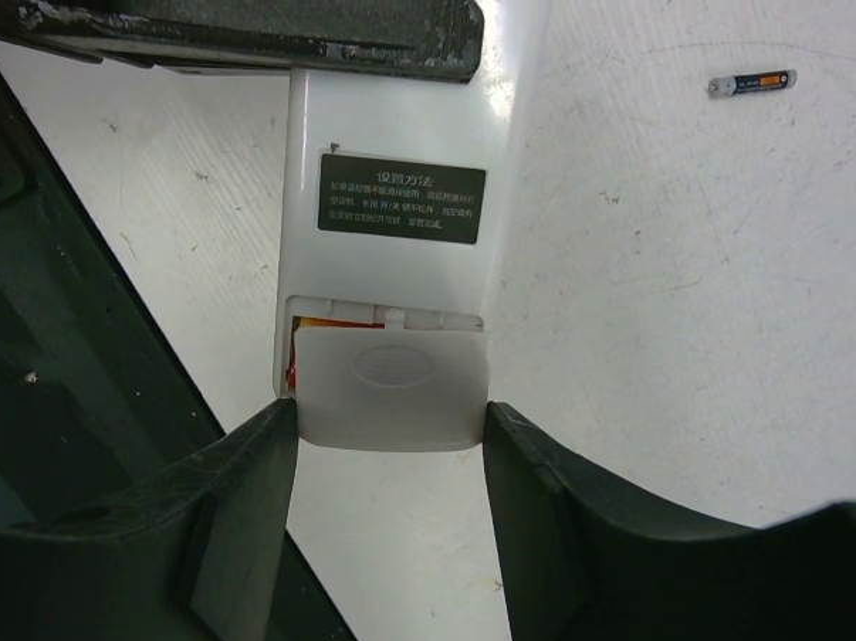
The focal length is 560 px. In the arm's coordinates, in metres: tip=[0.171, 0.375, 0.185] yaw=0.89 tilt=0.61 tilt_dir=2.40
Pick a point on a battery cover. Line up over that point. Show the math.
Battery cover: pixel (395, 387)
Spot straight below the gripper: (387, 408)
Error right in the image ≈ 0.002 m
Error up in the image ≈ 0.009 m
Image right, in the arm's axes = (cos(yaw), sin(yaw)) = (cos(0.89), sin(0.89)) = (0.629, 0.777)
Image up, in the arm's axes = (-sin(yaw), cos(yaw)) = (-0.777, 0.629)
Move = error right × image right + error up × image up = 0.002 × (0.629, 0.777) + 0.009 × (-0.777, 0.629) = (-0.006, 0.007) m
Goal = tip + move = (0.171, 0.375) + (-0.006, 0.007) = (0.165, 0.382) m
Length of the move = √((-0.006)² + 0.007²) = 0.009 m
Already lined up (within 0.02 m)? 0.009 < 0.02, so yes
